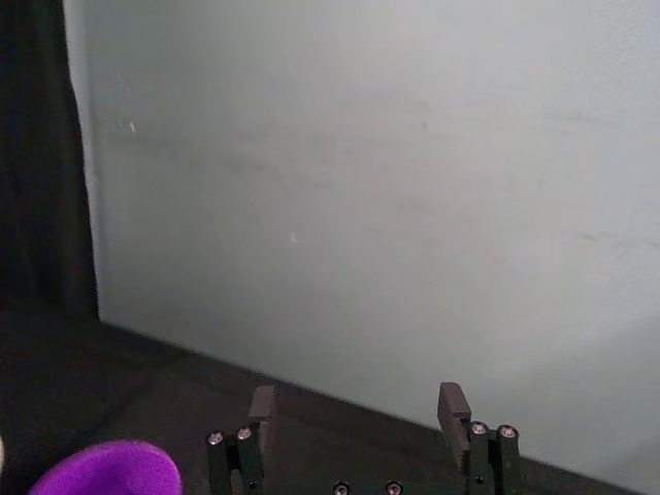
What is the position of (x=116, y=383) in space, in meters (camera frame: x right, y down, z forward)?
(-0.194, 0.123, 0.367)

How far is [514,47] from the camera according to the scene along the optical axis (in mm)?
514

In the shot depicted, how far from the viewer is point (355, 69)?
1.896ft

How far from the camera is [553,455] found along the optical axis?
65.9 centimetres

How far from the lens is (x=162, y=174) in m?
0.719

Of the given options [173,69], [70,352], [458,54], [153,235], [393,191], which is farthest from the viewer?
[153,235]

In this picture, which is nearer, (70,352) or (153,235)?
(70,352)

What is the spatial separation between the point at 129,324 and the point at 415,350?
584mm

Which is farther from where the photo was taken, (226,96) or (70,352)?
(226,96)

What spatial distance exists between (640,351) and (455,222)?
12.53 inches

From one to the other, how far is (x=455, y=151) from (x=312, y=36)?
262 mm

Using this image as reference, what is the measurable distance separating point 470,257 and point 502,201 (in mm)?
92

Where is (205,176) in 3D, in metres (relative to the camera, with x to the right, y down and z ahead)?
(-0.211, -0.122, 0.695)

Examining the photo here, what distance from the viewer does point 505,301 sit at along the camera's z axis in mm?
606

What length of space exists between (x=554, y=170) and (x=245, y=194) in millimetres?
463

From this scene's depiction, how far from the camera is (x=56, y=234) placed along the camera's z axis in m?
0.734

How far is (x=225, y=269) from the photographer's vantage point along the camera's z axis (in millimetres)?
735

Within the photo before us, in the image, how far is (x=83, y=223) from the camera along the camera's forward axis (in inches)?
29.44

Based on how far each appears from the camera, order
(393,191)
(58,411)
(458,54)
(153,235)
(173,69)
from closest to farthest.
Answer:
1. (58,411)
2. (458,54)
3. (393,191)
4. (173,69)
5. (153,235)

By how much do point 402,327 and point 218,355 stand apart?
371 mm

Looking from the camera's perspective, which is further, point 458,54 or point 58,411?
point 458,54

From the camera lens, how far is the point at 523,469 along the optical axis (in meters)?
0.329

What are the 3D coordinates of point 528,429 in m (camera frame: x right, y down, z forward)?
(0.326, 0.297, 0.658)
